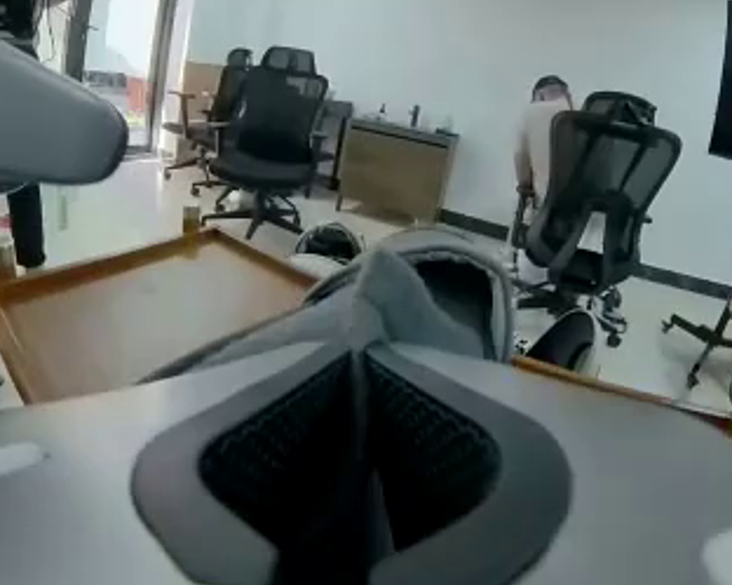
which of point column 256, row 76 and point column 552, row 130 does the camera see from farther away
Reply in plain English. Point column 256, row 76, it's more distant.
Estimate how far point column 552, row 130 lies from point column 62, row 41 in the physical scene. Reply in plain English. That's roughly 3.52 m.
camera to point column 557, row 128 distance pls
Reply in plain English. 1.17 m or so.
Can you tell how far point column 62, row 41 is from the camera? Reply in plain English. Depth: 1.81 m.
